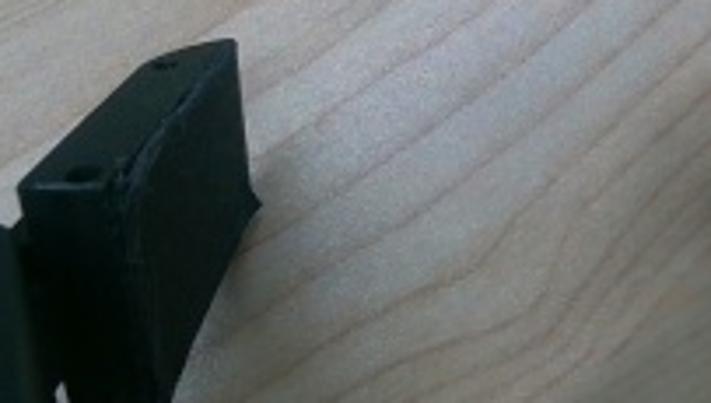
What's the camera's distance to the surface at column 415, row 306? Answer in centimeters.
10.1 cm

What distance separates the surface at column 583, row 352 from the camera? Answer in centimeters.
9.6 cm

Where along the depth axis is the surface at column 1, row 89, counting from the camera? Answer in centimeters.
11.7 cm

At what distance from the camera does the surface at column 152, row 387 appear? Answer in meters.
0.077 m

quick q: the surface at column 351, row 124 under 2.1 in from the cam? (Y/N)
N

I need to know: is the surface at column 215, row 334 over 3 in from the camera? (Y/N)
Y

